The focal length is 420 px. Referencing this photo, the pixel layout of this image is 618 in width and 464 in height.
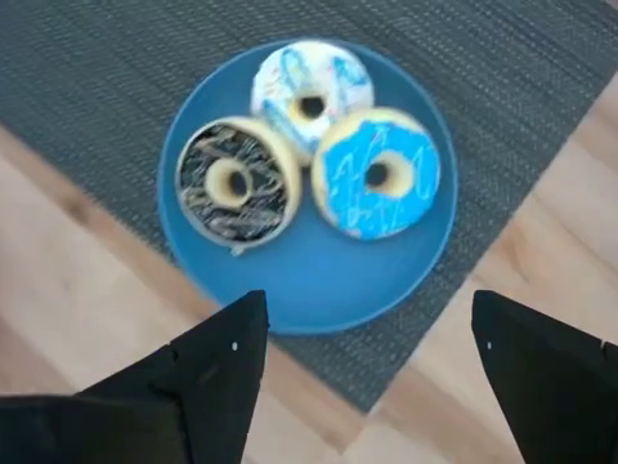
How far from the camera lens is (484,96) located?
0.308m

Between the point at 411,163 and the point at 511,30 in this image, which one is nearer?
the point at 411,163

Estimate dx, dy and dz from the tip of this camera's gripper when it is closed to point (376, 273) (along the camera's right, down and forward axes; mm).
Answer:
(31, 10, 181)

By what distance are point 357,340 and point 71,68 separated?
30.0cm

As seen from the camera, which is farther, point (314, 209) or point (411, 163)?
point (314, 209)

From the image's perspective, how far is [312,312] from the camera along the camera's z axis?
11.04 inches

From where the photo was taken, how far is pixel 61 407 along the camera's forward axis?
0.038m

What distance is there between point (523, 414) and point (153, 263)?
28.0cm

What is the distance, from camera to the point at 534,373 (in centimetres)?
7.7

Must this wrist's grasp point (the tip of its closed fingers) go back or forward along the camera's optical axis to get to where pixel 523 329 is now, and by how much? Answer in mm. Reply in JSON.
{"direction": "back", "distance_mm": 28}

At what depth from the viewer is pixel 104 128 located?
326 millimetres

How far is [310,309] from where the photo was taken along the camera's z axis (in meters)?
0.282

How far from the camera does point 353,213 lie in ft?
0.854

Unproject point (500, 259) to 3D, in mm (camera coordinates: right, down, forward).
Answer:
(139, 20, 297)

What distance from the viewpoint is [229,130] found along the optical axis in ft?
0.850

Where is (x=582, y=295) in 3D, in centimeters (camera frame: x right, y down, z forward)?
(19.7, 4.6, 29.0)

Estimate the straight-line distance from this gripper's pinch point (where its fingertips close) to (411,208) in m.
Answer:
0.169

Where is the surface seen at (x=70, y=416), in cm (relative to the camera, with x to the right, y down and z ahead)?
(-2.2, 1.7, 3.9)

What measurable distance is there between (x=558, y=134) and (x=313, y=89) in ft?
0.608

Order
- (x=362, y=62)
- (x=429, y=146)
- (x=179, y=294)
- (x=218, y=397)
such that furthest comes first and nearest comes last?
(x=179, y=294), (x=362, y=62), (x=429, y=146), (x=218, y=397)

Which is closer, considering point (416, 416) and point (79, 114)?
point (416, 416)

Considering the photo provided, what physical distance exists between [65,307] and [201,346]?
29.0 cm

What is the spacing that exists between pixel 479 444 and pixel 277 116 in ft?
0.867

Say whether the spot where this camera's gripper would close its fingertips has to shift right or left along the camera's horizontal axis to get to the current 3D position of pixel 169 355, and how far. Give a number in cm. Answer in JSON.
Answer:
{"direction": "left", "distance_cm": 4.0}

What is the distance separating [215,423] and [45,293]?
11.88 inches

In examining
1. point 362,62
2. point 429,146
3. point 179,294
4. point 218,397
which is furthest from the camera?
point 179,294

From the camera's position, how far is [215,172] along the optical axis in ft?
0.887
